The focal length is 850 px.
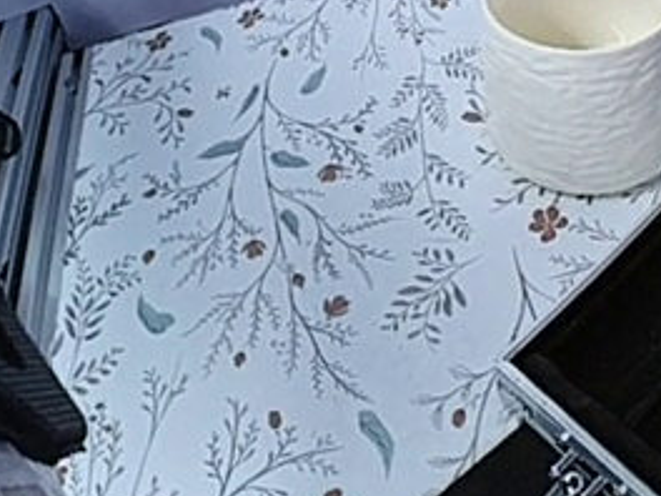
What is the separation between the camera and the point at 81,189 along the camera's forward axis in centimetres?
47.4

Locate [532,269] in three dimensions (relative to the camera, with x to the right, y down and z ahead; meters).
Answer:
(0.090, 0.010, 0.373)

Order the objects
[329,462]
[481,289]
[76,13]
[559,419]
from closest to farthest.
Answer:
[559,419] → [329,462] → [481,289] → [76,13]

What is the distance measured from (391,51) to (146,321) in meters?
0.208

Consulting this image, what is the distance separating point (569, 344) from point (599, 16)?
0.159 metres

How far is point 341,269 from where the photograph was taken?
398 mm

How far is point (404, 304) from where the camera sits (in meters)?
0.378

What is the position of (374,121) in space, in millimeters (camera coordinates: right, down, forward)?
(24, -67, 450)

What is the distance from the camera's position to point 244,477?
344 millimetres

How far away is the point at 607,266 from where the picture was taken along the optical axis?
32.6cm

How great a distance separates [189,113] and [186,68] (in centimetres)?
4.4

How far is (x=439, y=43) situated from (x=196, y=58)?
154 mm

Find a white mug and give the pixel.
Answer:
(584,51)

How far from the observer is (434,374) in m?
0.355

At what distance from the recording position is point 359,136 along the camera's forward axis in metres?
0.447

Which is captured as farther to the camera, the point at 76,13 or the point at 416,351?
the point at 76,13

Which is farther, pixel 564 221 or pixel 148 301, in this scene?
pixel 148 301

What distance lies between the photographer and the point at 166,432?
1.199 feet
